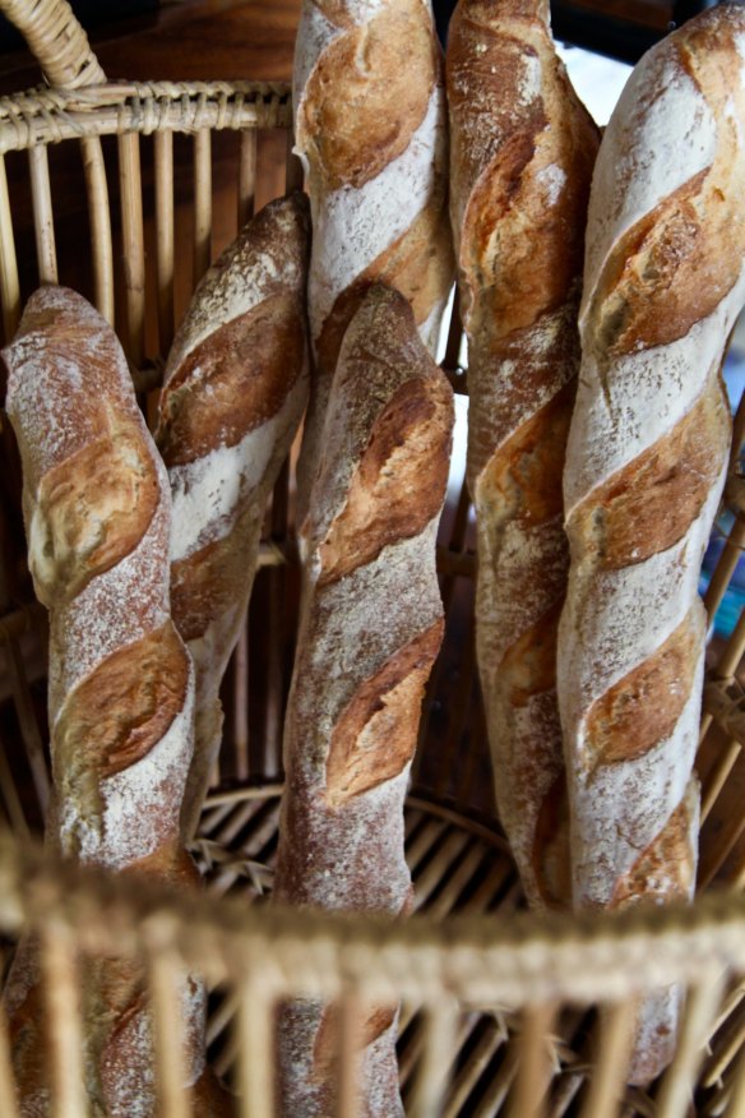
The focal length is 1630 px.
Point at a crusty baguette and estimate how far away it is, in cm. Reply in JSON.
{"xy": [232, 444], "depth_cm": 85.0}
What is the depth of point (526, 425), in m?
0.826
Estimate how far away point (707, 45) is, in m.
0.752
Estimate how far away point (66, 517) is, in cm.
77.3
